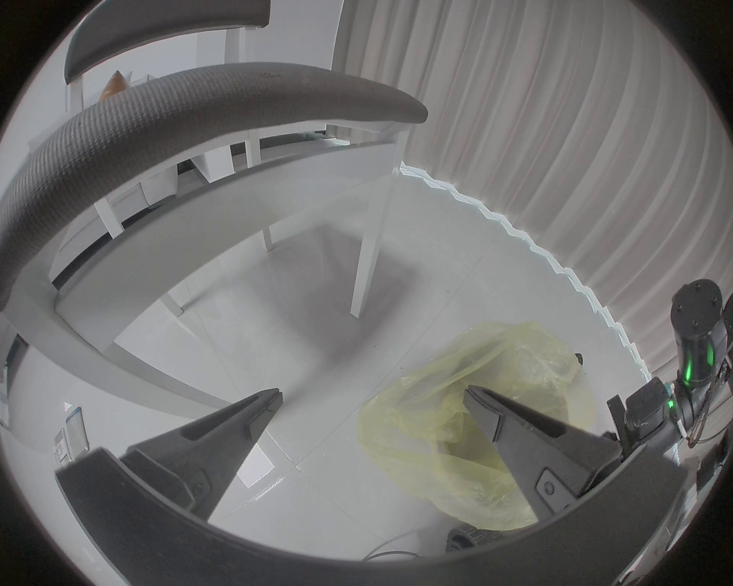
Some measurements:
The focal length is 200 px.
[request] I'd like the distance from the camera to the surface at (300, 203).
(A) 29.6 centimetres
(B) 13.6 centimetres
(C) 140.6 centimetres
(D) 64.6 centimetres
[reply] (B) 13.6 centimetres
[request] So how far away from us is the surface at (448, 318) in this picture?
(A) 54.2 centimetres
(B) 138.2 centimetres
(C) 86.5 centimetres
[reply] (A) 54.2 centimetres
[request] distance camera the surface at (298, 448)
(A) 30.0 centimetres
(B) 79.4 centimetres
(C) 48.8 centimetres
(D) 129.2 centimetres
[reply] (A) 30.0 centimetres
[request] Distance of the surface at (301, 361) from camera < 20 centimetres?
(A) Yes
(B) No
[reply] (B) No
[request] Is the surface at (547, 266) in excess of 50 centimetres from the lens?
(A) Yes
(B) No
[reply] (A) Yes
